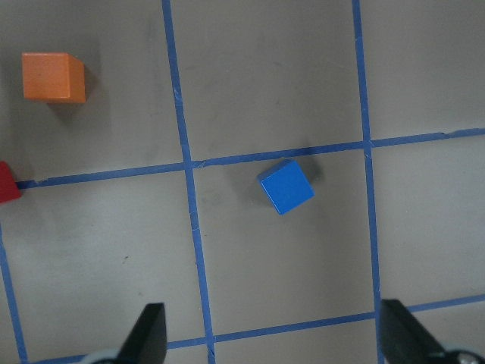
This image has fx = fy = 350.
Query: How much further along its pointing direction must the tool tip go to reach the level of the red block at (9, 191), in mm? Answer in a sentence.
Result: Looking down the gripper's axis, the fingertips are behind the red block at (9, 191) by 259 mm.
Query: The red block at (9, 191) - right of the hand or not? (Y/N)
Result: N
